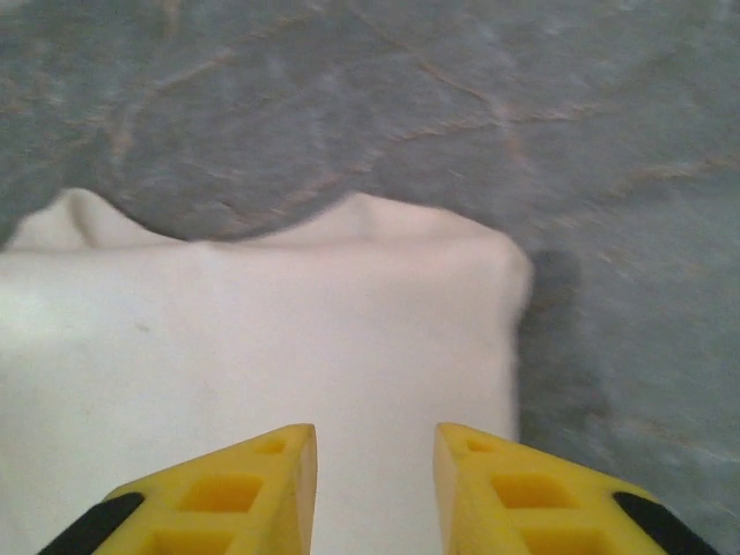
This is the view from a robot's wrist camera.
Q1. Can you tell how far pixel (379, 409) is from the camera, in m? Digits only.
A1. 0.151

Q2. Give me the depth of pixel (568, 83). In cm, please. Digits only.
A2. 14.4

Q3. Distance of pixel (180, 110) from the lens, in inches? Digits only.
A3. 7.6

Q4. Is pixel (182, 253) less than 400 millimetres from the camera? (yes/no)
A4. yes

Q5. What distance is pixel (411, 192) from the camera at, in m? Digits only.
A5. 0.160

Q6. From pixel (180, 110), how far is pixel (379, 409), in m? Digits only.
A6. 0.149

